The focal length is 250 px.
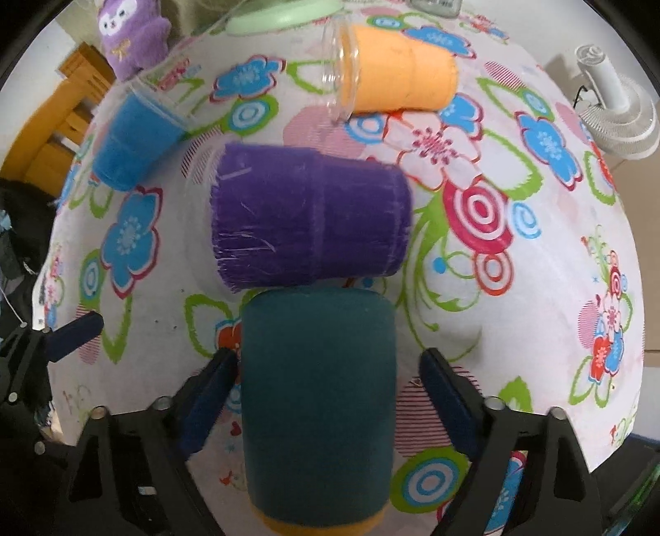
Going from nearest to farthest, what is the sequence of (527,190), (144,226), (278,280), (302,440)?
1. (302,440)
2. (278,280)
3. (527,190)
4. (144,226)

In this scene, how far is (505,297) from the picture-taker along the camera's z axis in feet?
0.41

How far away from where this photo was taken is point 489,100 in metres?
0.15

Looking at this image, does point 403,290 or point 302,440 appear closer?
point 302,440

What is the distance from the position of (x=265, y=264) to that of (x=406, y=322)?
8.1 cm

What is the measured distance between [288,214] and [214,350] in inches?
4.00

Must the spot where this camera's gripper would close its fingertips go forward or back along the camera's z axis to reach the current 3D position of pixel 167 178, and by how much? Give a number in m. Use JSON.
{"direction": "forward", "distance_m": 0.034}

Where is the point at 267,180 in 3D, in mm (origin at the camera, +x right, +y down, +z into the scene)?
(-20, -33, 77)

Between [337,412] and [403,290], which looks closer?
[337,412]

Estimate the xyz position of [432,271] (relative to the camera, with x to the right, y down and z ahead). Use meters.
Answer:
(0.058, -0.006, 0.132)

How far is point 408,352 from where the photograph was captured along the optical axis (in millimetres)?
127

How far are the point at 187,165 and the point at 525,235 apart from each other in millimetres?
250

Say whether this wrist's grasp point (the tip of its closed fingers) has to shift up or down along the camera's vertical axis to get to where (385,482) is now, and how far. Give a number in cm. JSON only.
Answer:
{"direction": "down", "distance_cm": 4.5}

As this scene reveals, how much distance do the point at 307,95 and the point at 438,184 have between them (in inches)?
4.84

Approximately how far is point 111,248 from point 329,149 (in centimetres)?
19.9

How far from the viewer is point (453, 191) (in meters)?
0.14

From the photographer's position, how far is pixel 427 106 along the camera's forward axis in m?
0.13

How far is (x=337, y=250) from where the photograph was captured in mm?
90

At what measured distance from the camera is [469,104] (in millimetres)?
147

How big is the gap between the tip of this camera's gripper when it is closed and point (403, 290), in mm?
51

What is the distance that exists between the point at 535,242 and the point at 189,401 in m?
0.21

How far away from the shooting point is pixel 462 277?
129 mm

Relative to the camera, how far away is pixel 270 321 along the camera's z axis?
9.0 cm

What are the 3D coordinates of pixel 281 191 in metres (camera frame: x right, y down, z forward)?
(-0.015, -0.029, 0.078)

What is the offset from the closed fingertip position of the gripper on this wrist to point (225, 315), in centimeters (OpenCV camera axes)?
(-6.2, -1.7, 1.1)

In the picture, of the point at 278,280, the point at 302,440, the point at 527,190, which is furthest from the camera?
the point at 527,190

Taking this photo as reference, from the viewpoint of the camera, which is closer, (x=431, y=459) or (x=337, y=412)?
(x=337, y=412)
